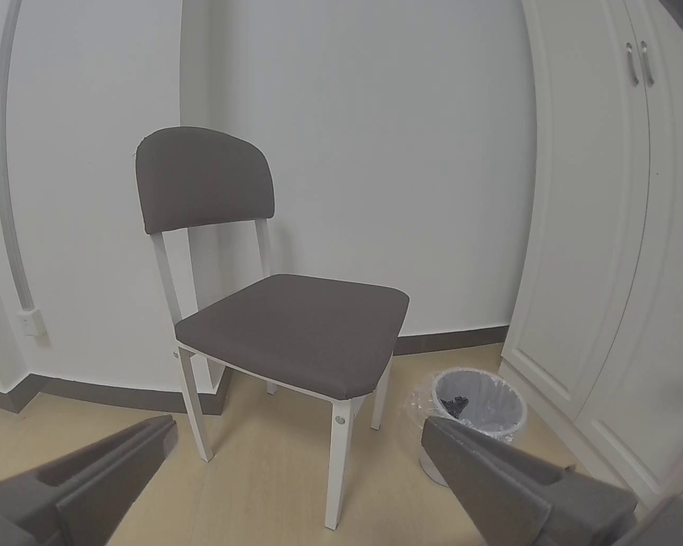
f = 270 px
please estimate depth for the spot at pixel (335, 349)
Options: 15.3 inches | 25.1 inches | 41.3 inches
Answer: 15.3 inches
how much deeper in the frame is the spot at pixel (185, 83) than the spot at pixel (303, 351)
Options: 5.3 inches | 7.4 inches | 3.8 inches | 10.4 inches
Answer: 5.3 inches
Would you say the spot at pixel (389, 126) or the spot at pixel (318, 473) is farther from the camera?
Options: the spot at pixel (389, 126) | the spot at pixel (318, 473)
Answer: the spot at pixel (389, 126)
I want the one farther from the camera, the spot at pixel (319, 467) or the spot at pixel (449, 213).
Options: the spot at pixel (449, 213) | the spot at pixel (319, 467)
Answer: the spot at pixel (449, 213)
